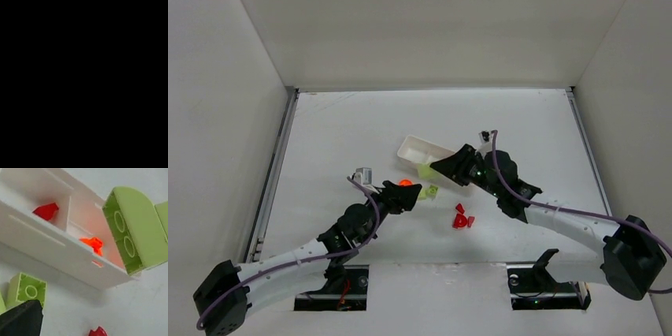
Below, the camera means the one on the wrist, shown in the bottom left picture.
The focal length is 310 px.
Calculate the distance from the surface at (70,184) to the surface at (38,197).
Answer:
4.5 cm.
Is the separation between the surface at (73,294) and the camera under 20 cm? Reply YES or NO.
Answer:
NO.
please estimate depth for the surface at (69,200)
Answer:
38.2 cm.
